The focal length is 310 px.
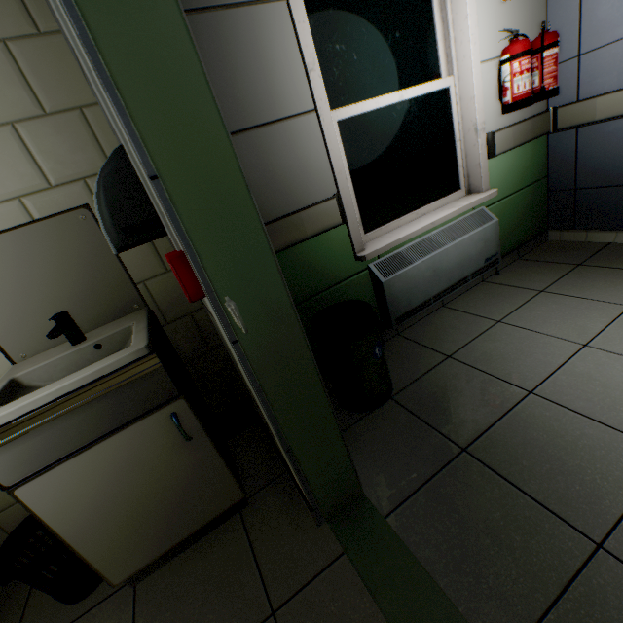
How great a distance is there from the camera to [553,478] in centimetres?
122

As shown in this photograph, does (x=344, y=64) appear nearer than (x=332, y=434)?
No

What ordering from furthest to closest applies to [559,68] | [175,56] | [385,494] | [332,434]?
[559,68]
[385,494]
[332,434]
[175,56]

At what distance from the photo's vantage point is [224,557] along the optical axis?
1.34m

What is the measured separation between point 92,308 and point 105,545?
99 centimetres

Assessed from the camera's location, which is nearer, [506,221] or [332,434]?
[332,434]

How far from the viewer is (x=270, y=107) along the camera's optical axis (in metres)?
1.64

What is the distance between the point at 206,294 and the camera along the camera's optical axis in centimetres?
91

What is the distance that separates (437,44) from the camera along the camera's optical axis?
7.19 feet

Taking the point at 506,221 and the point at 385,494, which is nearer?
the point at 385,494

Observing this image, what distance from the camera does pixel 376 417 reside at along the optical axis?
177 centimetres

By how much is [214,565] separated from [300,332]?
1.12 meters

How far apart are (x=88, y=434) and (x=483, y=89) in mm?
3108

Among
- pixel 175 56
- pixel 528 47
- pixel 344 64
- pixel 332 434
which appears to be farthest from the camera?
pixel 528 47

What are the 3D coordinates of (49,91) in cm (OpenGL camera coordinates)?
(-105, 88, -125)

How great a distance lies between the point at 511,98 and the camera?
2219mm

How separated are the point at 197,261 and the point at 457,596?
52.1 inches

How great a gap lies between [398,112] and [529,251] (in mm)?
1870

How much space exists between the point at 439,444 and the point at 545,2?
3278 millimetres

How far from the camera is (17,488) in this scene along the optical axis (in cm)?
103

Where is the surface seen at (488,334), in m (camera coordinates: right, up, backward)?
(1.19, -0.15, -2.10)

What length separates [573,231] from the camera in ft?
9.34

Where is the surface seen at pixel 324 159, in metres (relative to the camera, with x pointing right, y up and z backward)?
(0.08, 0.90, -1.84)
